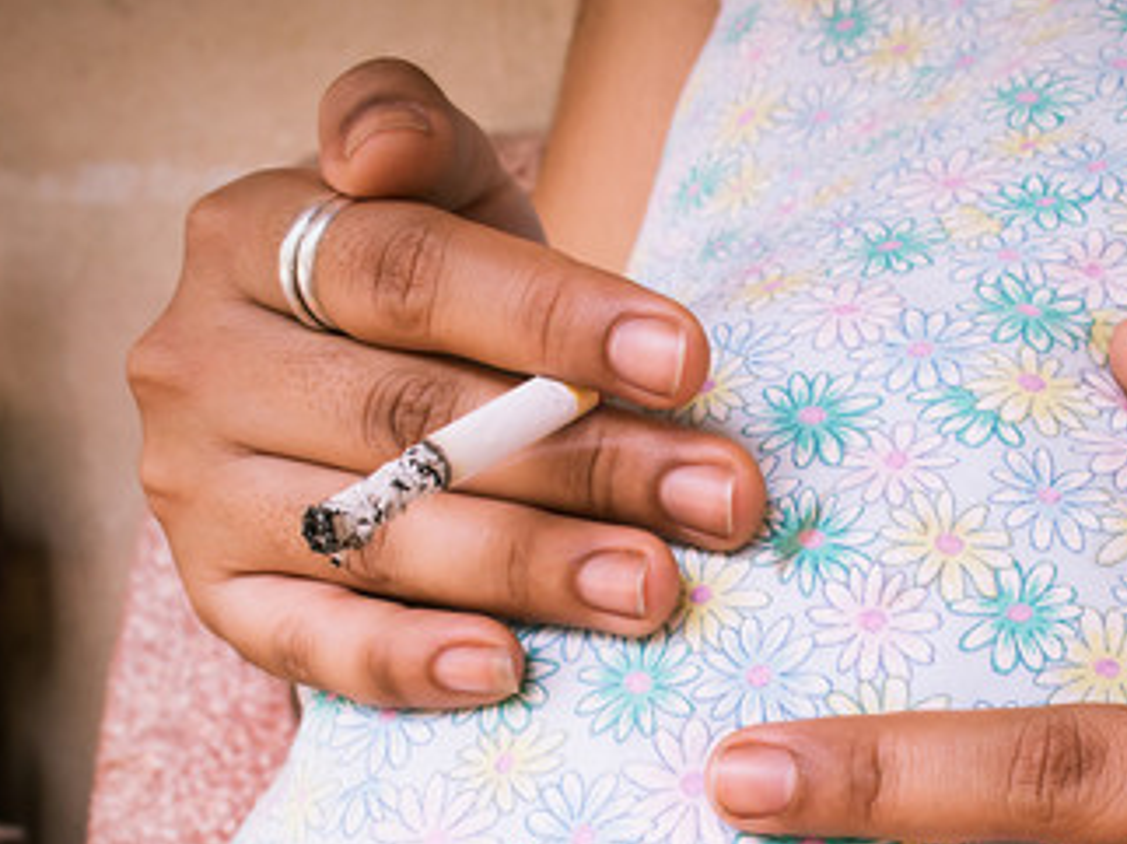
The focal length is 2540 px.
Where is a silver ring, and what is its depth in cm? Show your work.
Pixel: (306, 260)
Edges: (302, 323), (313, 201)
Apparent size = sqrt((313 - 302)^2 + (323 - 201)^2) = 122 px
Actual size: about 2.0 cm
Distance = focal length * actual size / apparent size = 2540 * 2.0 / 122 = 41.6 cm
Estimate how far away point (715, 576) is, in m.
0.391
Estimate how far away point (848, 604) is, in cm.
38.4
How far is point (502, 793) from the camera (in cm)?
38.6
